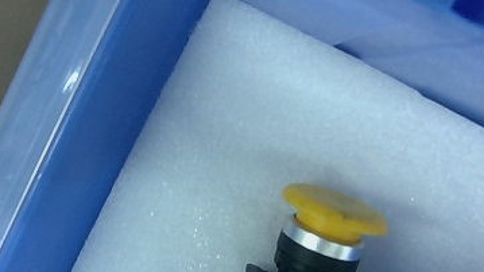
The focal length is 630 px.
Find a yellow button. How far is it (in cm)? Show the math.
Location: (326, 213)
Edge pixels: (285, 197), (380, 235)
Apparent span = √((380 - 285)² + (235 - 197)²) = 102 px
Actual span ≈ 3.4 cm
Depth = focal length × actual span / apparent span = 630 × 3.4 / 102 = 21.0 cm
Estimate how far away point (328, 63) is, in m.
0.243
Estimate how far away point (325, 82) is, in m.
0.244
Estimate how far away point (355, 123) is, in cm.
24.4
